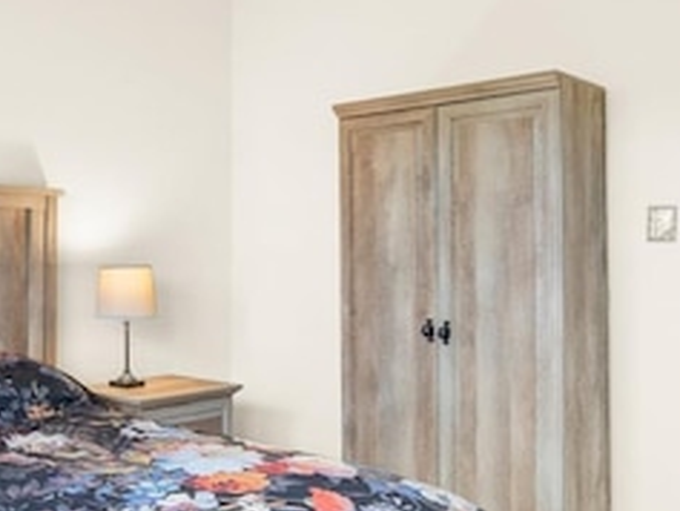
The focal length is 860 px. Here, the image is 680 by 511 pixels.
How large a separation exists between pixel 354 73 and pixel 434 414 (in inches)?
63.4

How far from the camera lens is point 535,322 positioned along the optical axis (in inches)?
123

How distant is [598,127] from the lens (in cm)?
340

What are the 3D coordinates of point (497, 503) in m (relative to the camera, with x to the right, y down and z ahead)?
(0.51, 0.86, 3.18)

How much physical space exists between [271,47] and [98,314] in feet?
5.52

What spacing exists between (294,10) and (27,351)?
2105mm

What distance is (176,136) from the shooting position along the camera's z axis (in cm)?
410

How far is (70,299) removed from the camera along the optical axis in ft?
11.6

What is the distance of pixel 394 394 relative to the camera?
342 cm

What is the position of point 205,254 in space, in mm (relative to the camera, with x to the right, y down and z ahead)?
(-676, -7, 4245)

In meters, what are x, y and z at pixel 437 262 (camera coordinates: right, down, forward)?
(0.33, 0.03, 3.32)

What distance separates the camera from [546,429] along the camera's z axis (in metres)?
3.10

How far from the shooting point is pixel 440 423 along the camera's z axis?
3.31 meters

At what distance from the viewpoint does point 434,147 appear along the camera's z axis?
3.32 meters

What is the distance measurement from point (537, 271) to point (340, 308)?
1.02 m

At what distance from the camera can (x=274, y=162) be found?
4279mm

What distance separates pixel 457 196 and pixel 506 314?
17.7 inches

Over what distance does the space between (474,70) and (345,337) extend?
1.21 m

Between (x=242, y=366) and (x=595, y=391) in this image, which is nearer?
(x=595, y=391)

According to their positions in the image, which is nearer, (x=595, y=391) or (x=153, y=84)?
(x=595, y=391)
